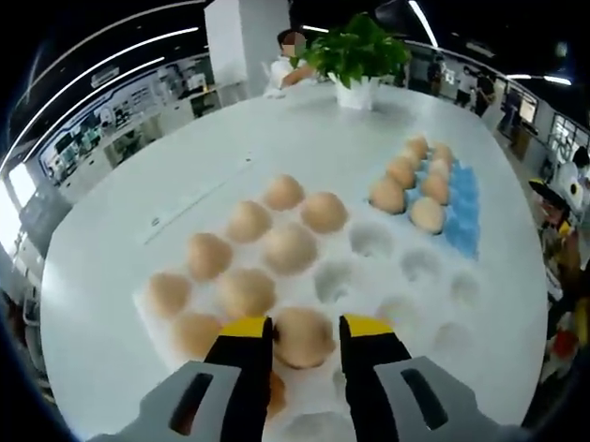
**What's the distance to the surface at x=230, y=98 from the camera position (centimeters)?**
275.1 cm.

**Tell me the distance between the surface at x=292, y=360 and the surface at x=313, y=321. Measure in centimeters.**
I'd say 2.9 cm.

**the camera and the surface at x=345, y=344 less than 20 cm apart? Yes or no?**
Yes

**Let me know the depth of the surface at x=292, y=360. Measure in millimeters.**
Looks like 102 mm.

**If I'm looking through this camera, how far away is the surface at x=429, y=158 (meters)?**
Maybe 0.257 m.

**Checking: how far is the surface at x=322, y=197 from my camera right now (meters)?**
Close to 0.182 m.

